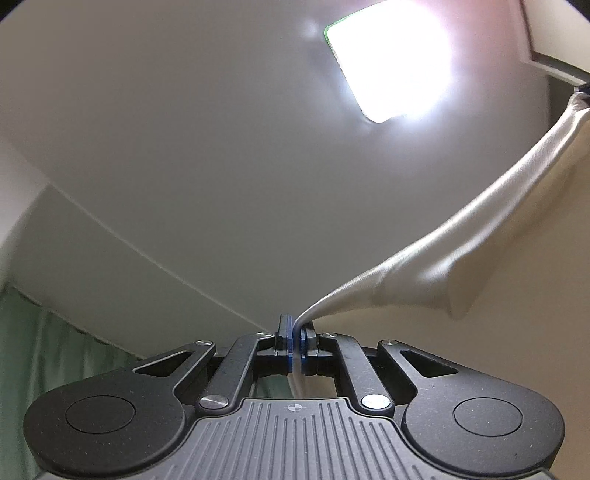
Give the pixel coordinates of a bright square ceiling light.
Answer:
(390, 62)

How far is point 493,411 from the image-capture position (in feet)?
0.16

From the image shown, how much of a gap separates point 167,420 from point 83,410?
0.078ft

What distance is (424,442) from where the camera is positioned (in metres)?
0.04

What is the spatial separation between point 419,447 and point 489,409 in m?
0.02

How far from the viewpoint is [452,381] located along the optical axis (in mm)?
65

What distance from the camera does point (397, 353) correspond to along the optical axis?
0.286ft

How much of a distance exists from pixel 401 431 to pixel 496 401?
0.095ft

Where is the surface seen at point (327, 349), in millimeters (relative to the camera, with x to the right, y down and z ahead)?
(14, 38, 109)

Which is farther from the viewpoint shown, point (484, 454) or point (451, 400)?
point (451, 400)

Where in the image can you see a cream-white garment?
(460,236)

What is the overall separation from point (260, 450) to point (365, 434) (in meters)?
0.02

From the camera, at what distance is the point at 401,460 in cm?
4.3

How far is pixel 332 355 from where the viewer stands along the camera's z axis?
0.10 m

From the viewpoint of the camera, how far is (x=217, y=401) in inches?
2.44

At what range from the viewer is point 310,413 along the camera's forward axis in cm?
6.0

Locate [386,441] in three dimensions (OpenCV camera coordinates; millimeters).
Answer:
(20, 40, 49)
